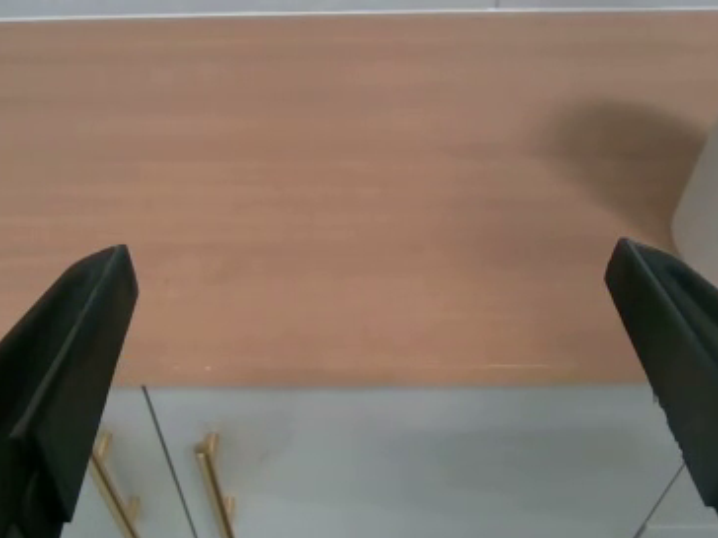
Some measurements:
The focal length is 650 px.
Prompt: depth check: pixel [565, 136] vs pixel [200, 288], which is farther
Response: It would be pixel [565, 136].

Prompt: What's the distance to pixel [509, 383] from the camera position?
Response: 407 mm.

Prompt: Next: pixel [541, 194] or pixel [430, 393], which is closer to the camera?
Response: Pixel [430, 393], by the look of it.

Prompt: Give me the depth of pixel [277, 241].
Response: I'd estimate 498 mm.

